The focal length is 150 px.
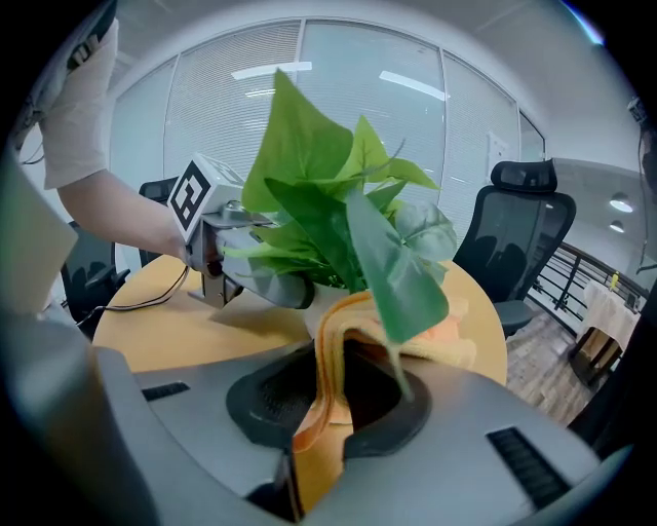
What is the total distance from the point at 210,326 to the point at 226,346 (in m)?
0.049

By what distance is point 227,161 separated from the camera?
821 millimetres

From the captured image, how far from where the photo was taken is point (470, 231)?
659 mm

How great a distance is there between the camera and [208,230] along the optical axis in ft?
0.384

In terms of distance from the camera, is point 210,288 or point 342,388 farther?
point 210,288

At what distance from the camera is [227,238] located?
113 mm

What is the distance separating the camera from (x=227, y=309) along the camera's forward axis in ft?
0.704

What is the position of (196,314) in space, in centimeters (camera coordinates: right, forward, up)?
(-21.2, 19.4, -8.1)

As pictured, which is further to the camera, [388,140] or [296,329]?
[388,140]

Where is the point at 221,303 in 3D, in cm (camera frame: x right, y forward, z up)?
(-13.1, 16.0, -4.8)

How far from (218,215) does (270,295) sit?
89mm

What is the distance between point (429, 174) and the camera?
0.934m

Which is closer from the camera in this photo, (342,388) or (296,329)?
(342,388)

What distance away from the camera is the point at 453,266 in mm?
428

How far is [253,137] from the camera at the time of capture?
0.777 m

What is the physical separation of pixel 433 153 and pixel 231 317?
4.679 feet

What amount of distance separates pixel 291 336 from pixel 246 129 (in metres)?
1.226

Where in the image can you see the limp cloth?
[320,416]
